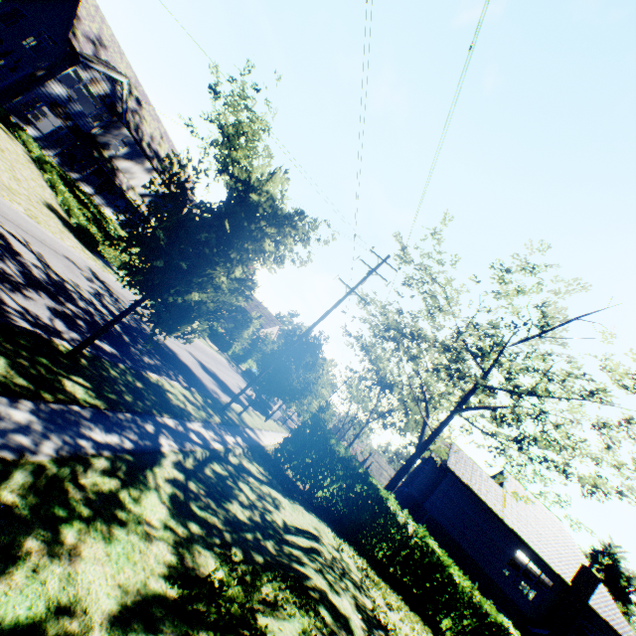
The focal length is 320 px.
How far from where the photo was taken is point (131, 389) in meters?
8.40

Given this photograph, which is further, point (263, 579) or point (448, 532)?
point (448, 532)

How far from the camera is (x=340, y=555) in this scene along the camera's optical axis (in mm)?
11070

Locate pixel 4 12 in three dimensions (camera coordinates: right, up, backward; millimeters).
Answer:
(-25557, 24909, -25922)

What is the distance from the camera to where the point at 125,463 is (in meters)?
5.74

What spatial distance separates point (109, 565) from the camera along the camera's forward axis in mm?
3979

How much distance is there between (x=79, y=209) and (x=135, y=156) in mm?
12470

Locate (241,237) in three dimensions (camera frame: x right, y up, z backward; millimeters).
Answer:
(-1705, 1817, -7133)

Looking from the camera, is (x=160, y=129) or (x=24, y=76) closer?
(x=24, y=76)

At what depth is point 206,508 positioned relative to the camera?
707cm

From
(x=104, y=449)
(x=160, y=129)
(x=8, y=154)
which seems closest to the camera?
(x=104, y=449)

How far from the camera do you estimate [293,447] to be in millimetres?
16266

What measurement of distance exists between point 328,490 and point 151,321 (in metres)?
12.7

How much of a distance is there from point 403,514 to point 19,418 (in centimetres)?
1636

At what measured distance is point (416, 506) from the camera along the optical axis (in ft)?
78.9

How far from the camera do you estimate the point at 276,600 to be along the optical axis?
581 centimetres

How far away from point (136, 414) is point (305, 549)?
611 centimetres

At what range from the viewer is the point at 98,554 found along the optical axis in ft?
13.1

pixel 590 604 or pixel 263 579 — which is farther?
pixel 590 604

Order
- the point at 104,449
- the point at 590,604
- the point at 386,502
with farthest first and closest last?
the point at 590,604
the point at 386,502
the point at 104,449

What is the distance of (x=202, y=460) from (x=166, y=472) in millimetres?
2206

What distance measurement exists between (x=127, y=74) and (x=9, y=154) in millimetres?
18747

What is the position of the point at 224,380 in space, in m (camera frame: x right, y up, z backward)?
(-7.14, -4.72, -24.19)
